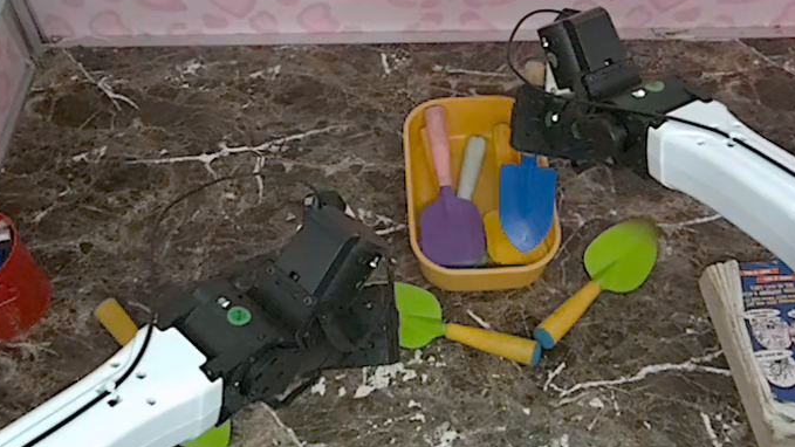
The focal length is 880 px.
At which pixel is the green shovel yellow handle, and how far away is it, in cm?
(619, 256), 101.3 cm
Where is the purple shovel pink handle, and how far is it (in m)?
(453, 232), 1.016 m
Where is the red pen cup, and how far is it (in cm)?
(0, 287), 88.5 cm
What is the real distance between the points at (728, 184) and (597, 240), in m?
0.412
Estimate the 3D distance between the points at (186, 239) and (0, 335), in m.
0.220
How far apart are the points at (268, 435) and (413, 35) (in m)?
0.593
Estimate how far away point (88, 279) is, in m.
1.002
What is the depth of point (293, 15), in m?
1.250
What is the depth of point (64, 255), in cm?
102.3
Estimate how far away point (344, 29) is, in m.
1.268
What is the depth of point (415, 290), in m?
0.980
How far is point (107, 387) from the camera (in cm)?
50.5
